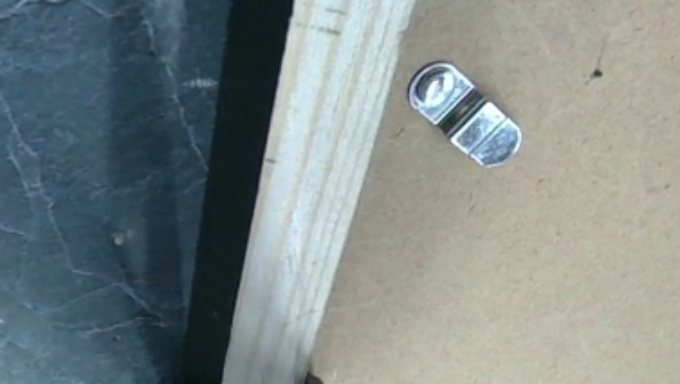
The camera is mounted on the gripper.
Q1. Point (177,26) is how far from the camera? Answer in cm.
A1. 11 cm.

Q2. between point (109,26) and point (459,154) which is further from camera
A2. Point (459,154).

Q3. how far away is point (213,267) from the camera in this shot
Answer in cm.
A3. 13 cm.

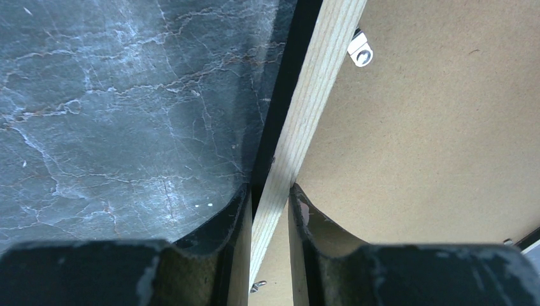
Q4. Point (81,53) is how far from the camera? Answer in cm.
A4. 9 cm.

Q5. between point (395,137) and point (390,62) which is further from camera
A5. Point (395,137).

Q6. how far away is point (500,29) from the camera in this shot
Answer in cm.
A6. 12 cm.

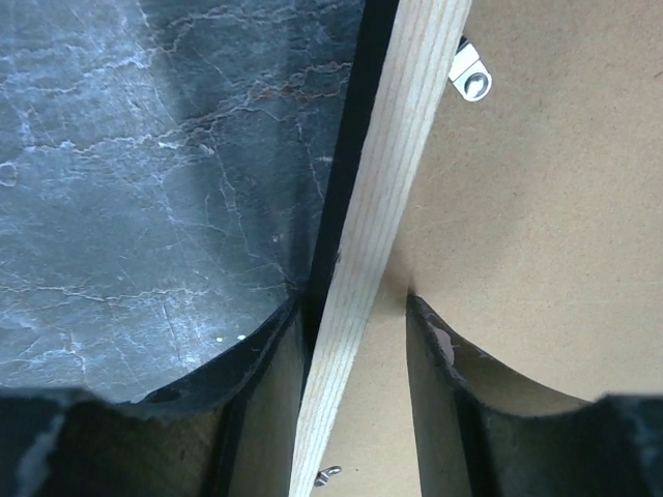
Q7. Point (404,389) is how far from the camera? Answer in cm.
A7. 19 cm.

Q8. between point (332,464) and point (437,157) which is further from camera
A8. Point (332,464).

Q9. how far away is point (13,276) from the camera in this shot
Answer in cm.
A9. 13 cm.

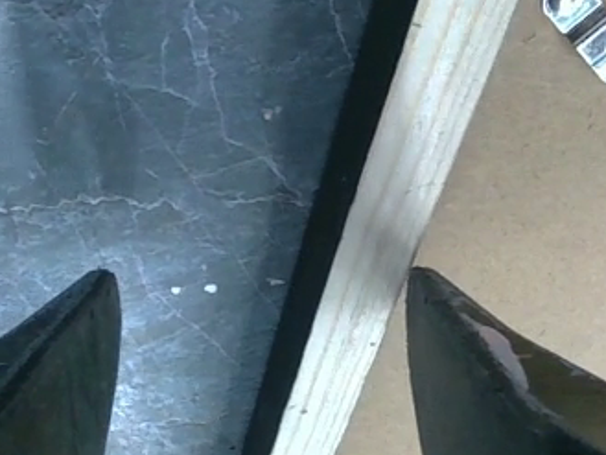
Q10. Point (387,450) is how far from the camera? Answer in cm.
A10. 20 cm.

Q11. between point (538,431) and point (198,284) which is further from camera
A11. Point (198,284).

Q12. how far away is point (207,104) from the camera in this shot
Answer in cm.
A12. 14 cm.

